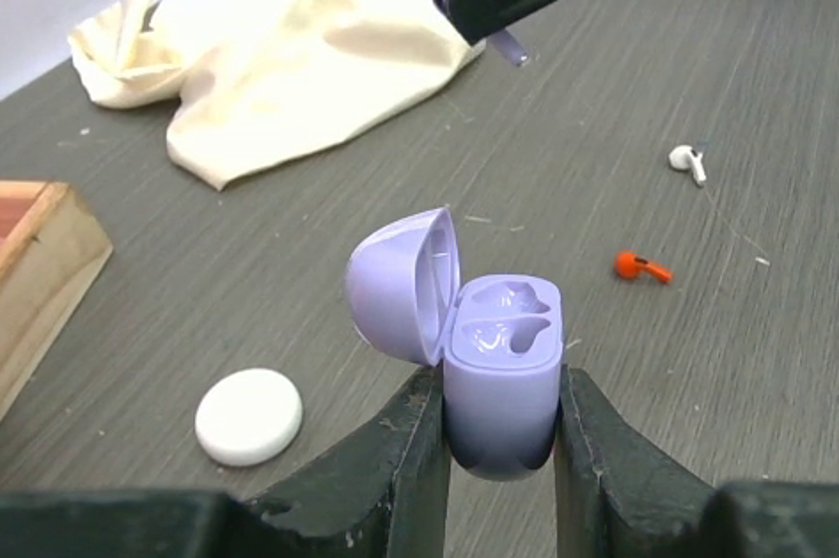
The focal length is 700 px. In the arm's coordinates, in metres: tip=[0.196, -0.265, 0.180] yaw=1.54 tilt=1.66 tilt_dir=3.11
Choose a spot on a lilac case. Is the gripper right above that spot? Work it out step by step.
Lilac case: at (493, 326)
Where the gripper would land: (497, 377)
Gap right in the image ≈ 0.002 m
Gap up in the image ≈ -0.012 m, ignoring height (the point only appears above the landing spot because of the viewpoint)
Image right, in the arm's axes = (cos(yaw), sin(yaw)) = (cos(1.54), sin(1.54)) = (0.031, 1.000)
Image up, in the arm's axes = (-sin(yaw), cos(yaw)) = (-1.000, 0.031)
Move = gap right × image right + gap up × image up = 0.002 × (0.031, 1.000) + (-0.012) × (-1.000, 0.031) = (0.012, 0.002) m
Goal = tip + move = (0.196, -0.265) + (0.012, 0.002) = (0.208, -0.263) m
Length of the move = √(0.012² + 0.002²) = 0.012 m
Lined up (within 0.02 m)? 0.012 < 0.02, so yes
